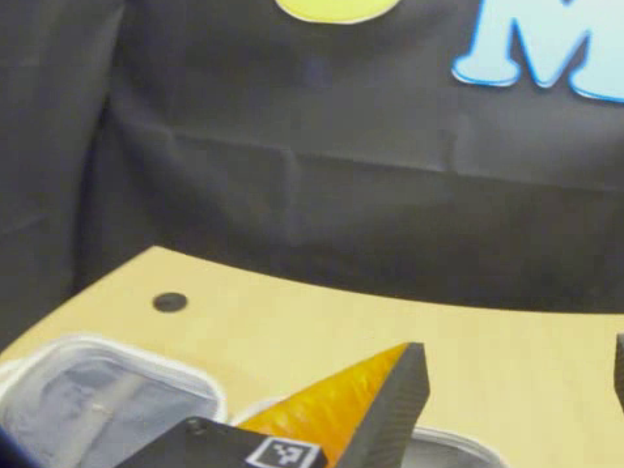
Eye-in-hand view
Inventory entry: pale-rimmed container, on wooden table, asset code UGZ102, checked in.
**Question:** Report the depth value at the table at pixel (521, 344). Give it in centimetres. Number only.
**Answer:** 60.4

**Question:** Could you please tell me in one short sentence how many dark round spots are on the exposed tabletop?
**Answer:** There is one dark round spot on the tabletop.

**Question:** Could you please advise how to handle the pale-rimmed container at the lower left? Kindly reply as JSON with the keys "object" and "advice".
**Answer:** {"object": "pale-rimmed container at the lower left", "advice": "Grip it gently by the rim, avoid squeezing the sides, and keep it level while moving it."}

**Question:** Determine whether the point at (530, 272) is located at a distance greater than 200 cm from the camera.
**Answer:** No.

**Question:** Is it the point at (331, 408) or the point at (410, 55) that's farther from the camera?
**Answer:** point at (410, 55)

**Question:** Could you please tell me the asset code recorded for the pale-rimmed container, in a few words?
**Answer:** Asset code UGZ102

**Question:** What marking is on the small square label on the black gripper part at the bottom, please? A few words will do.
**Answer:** A black-and-white blocky code pattern

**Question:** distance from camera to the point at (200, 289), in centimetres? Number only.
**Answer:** 77.8

